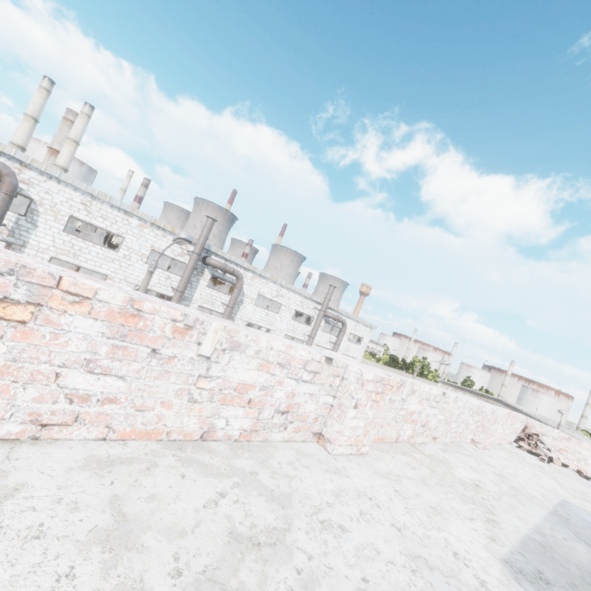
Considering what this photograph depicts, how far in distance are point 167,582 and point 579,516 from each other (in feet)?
17.6

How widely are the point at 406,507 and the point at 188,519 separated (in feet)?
5.68

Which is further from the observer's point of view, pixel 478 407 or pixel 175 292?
pixel 175 292

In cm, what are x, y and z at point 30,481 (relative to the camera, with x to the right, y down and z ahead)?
(-109, 77, 122)

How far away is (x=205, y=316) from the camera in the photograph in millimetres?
1985

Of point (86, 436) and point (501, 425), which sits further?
point (501, 425)

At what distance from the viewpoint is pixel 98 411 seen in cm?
158

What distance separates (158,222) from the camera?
62.5 feet

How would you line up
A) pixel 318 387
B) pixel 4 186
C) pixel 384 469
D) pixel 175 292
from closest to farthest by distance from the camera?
pixel 318 387 → pixel 384 469 → pixel 4 186 → pixel 175 292

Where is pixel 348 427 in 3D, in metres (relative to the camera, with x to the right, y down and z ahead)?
(0.48, 1.20, 2.70)

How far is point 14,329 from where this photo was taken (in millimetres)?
1304

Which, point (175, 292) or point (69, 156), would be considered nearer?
point (175, 292)

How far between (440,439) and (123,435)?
15.3 ft

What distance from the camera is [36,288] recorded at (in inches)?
52.0

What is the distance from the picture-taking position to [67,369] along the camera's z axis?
1.46 metres

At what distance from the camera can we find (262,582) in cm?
120

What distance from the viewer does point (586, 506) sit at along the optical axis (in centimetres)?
455

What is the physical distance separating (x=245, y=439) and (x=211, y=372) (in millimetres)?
671

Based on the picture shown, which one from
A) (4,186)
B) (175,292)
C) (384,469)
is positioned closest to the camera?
(384,469)

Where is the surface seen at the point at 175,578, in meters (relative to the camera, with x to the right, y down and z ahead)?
(-0.43, 1.03, 1.07)

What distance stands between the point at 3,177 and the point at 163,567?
19.4m

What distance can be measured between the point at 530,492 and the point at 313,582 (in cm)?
442

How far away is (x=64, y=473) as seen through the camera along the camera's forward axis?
132cm
